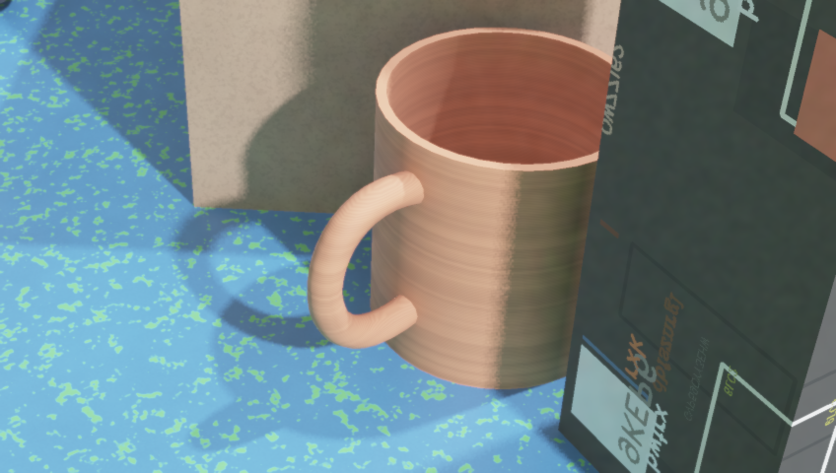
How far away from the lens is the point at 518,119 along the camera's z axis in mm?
447

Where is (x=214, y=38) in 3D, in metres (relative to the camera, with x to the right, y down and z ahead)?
(-0.066, -0.064, 0.443)

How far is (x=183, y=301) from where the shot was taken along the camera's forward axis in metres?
0.44

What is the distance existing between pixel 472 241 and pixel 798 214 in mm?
116

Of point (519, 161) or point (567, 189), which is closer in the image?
point (567, 189)

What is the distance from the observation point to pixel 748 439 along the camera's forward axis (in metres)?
0.33

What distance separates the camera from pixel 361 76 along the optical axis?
0.45 meters

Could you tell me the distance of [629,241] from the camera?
344 mm

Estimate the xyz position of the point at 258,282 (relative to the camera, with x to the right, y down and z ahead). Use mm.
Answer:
(-52, 15, 453)

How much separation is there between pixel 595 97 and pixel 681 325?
112 mm

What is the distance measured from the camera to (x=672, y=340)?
341 mm

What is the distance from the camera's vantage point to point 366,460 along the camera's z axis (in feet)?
1.28

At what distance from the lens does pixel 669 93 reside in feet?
1.03

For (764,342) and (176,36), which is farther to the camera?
(176,36)

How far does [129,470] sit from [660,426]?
147mm

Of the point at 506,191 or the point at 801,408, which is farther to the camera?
the point at 506,191

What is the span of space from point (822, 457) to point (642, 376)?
1.98 inches
